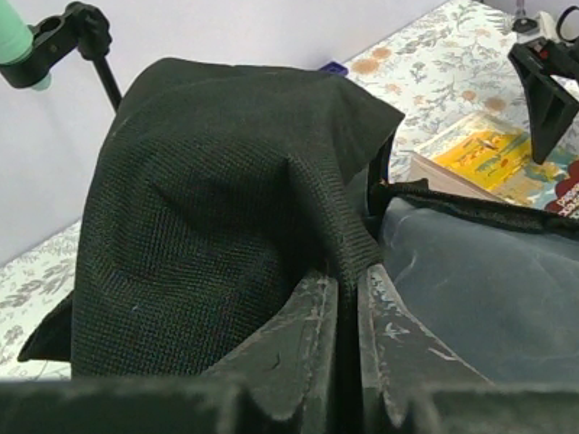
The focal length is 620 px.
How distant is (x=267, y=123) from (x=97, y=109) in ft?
1.938

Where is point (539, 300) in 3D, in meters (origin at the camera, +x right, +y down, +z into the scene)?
(0.130, 0.043, 0.311)

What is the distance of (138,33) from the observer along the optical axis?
676mm

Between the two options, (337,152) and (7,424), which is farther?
(337,152)

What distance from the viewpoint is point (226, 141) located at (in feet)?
0.465

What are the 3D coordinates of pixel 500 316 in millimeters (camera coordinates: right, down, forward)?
(110, 52, 316)

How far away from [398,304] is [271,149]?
1.84 inches

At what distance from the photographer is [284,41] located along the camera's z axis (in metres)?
0.813

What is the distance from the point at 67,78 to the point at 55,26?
21.3 centimetres

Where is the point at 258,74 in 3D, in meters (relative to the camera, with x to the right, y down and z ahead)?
(-0.009, -0.044, 0.193)

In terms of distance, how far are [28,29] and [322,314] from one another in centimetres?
39.2

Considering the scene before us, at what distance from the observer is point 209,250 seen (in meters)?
0.146

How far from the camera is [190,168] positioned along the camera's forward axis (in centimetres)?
14.2

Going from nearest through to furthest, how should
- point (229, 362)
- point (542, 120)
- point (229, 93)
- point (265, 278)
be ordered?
point (229, 362) → point (265, 278) → point (229, 93) → point (542, 120)

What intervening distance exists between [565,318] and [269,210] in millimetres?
219

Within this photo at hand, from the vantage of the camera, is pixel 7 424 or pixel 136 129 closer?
pixel 7 424

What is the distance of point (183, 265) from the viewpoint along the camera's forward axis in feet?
0.478

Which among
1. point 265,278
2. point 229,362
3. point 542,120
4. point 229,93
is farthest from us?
point 542,120

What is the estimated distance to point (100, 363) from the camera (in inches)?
5.67

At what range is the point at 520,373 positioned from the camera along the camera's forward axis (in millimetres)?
294

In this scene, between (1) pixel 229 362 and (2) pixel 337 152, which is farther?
(2) pixel 337 152

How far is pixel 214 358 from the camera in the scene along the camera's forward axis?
141 mm

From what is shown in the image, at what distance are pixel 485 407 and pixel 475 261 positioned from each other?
0.322m
